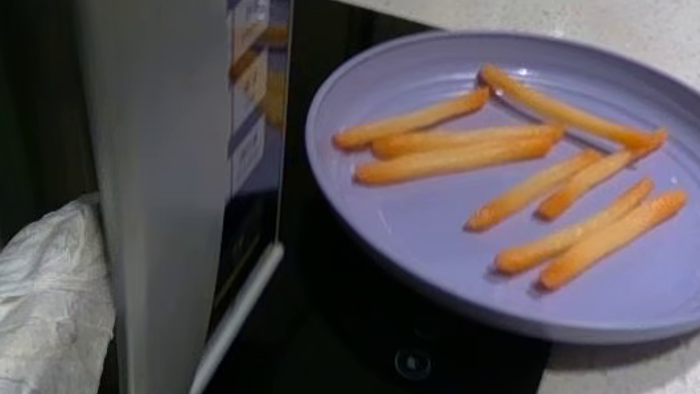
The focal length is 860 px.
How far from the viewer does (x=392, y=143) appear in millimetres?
371

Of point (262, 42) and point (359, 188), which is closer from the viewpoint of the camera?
point (262, 42)

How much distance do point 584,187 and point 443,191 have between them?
6.1 cm

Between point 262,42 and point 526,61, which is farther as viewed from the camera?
point 526,61

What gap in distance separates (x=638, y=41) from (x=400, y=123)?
187mm

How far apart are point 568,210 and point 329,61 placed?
0.504 feet

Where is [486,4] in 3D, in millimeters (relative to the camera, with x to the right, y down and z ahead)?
(81, -112, 514)

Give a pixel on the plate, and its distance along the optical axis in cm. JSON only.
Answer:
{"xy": [400, 224], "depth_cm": 34.2}

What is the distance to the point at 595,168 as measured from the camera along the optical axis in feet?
1.22

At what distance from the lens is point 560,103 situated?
40.1 centimetres

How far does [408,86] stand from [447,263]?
113mm

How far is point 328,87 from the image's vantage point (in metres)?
0.37

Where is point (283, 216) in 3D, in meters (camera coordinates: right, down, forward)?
(-0.026, 0.008, 0.340)

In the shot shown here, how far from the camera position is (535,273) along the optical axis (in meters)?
0.33

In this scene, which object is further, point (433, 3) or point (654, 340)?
point (433, 3)

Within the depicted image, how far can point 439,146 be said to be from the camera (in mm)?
374

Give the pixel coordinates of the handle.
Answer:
(147,184)

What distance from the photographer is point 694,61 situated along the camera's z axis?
0.48 metres

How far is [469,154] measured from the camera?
0.37 m
